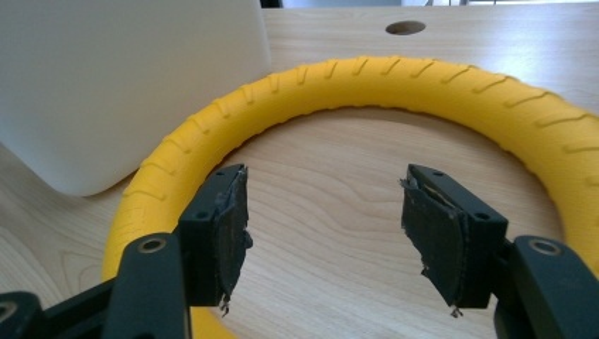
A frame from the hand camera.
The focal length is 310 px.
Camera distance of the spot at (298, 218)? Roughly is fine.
8 inches
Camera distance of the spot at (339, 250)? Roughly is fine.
7 inches
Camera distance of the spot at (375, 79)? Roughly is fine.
10 inches
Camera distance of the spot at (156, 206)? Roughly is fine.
7 inches
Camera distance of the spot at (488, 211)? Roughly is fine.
3 inches
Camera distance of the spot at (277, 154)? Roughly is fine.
10 inches
